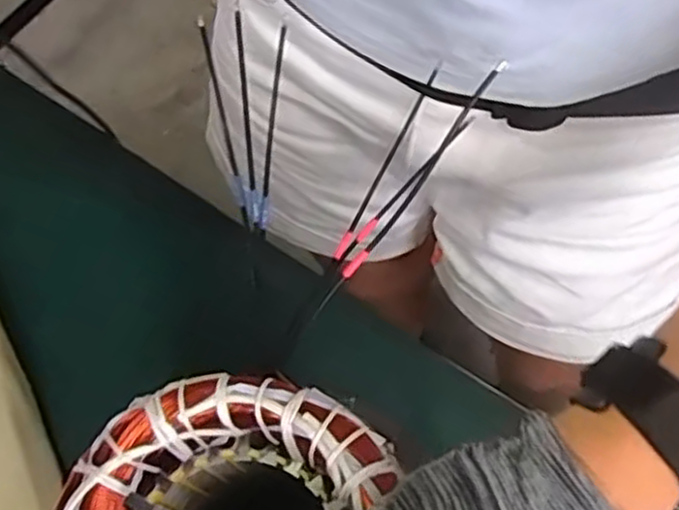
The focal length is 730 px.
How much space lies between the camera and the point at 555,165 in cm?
40.2

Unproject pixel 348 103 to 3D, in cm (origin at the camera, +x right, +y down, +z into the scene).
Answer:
(0.5, -8.8, 42.4)

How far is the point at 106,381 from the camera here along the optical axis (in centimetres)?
50.5

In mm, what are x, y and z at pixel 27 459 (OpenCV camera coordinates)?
(-187, 123, 437)

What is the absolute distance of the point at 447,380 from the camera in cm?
47.6

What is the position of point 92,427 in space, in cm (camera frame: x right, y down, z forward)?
(-16.6, 11.6, 49.0)

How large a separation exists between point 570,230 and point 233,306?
0.261m

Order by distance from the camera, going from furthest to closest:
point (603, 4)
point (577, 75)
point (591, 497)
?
point (577, 75)
point (603, 4)
point (591, 497)

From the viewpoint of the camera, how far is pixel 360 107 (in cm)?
41.7

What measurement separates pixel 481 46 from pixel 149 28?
146.0 centimetres

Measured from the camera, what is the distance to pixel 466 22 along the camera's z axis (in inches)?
11.93

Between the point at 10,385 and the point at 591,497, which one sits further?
the point at 10,385

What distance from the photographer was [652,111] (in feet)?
1.255

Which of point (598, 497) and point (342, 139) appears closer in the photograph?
point (598, 497)

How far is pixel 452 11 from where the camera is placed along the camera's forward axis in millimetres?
300

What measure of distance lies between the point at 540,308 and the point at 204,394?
0.955ft

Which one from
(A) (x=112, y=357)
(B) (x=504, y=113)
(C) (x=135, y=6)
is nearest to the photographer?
(B) (x=504, y=113)

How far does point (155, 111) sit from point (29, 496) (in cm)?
116.2

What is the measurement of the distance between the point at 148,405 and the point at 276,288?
0.300 metres

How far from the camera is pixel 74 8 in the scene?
1613 mm

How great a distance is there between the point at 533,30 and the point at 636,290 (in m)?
0.254

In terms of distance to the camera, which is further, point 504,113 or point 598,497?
point 504,113

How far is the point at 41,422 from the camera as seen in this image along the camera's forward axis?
45.7 cm
